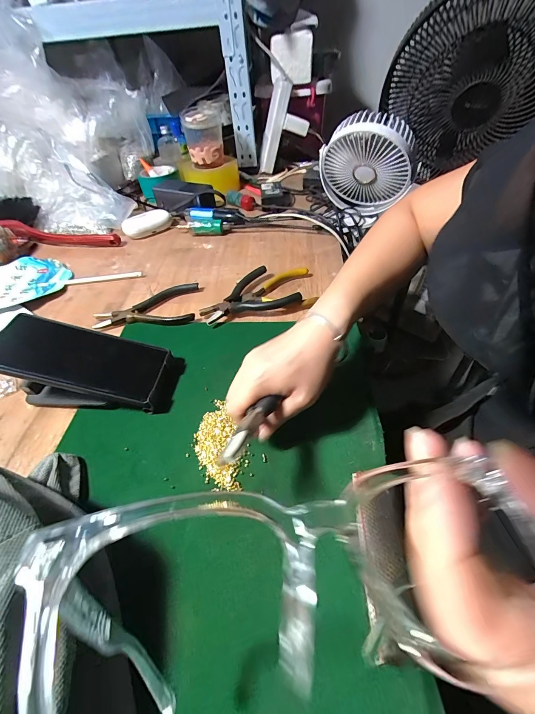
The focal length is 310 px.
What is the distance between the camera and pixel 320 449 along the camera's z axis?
11.41 inches

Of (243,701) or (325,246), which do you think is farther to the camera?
(325,246)

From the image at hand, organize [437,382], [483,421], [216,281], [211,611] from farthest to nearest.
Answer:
[437,382]
[216,281]
[483,421]
[211,611]

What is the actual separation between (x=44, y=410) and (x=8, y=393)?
0.06 m

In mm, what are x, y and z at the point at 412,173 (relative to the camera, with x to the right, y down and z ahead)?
(233, -294, 505)

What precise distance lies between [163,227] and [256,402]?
496mm

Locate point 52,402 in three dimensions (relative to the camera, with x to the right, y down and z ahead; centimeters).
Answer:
(-23.2, 4.9, 34.0)

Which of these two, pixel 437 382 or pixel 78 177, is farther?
pixel 437 382

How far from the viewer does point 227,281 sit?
48.2 centimetres

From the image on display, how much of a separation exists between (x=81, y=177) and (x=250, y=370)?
1.875ft

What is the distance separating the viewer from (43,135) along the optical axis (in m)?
0.67

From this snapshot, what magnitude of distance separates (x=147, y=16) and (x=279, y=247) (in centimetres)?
52.8

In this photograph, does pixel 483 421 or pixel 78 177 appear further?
pixel 78 177

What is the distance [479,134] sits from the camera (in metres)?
0.72

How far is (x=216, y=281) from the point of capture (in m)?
0.48

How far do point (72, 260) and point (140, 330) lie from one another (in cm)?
31.4

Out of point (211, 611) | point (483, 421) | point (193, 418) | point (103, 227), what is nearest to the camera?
point (211, 611)

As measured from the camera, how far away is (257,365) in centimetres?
25.4

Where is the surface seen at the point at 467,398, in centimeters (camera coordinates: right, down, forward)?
(24.6, 5.2, 38.7)

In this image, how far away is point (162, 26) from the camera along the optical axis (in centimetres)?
61.9

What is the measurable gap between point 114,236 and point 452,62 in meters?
0.74

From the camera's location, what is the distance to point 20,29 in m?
0.63

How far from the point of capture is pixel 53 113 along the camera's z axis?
0.70 meters
